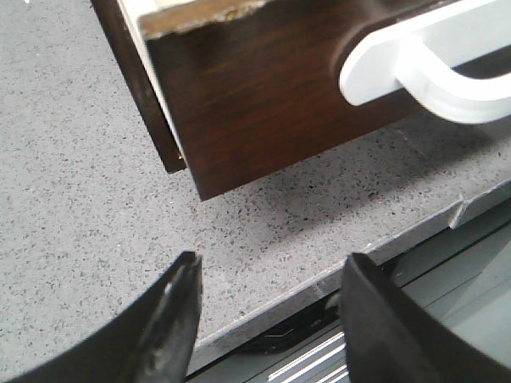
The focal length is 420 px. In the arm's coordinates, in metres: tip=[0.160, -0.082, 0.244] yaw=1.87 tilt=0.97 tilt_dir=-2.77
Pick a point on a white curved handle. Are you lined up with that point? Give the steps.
White curved handle: pixel (440, 61)
Where the gripper would land if lowered straight down: (287, 368)
Gap right in the picture ≈ 0.054 m
Gap up in the picture ≈ 0.064 m
Picture right, in the arm's axes = (cos(yaw), sin(yaw)) = (cos(1.87), sin(1.87)) = (-0.295, 0.956)
Picture up, in the arm's axes = (-sin(yaw), cos(yaw)) = (-0.956, -0.295)
Move = gap right * picture right + gap up * picture up = 0.054 * (-0.295, 0.956) + 0.064 * (-0.956, -0.295) = (-0.077, 0.033) m
Target = tip + move = (0.160, -0.082) + (-0.077, 0.033) = (0.083, -0.049) m
Length of the move = sqrt((-0.077)^2 + 0.033^2) = 0.084 m
Lined up (within 0.02 m)? 0.084 >= 0.02, so no
